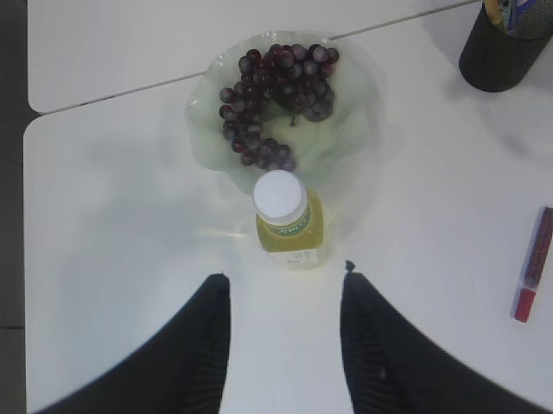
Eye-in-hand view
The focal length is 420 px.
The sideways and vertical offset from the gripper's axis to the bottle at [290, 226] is 0.3 inches right and 2.9 inches down.
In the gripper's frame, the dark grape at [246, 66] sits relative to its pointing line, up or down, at 1.2 inches up.
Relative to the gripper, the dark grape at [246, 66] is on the left.
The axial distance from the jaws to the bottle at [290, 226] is 8.1 inches.
